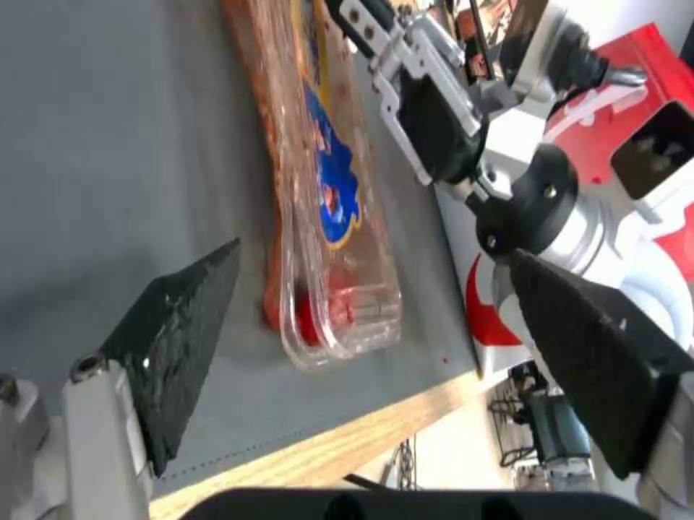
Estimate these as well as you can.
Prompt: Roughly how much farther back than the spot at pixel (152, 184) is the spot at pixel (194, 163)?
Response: Approx. 0.9 inches

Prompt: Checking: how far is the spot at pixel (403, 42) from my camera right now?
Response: Approx. 7.2 inches

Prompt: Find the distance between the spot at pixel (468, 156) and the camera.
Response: Approx. 7.7 inches

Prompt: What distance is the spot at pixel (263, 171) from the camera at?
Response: Approx. 8.3 inches

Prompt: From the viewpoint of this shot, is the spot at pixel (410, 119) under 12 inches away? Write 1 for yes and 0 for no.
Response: 1

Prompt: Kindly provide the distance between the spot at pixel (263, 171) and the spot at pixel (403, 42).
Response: Approx. 3.8 inches

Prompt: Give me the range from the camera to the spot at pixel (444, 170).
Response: Approx. 7.8 inches

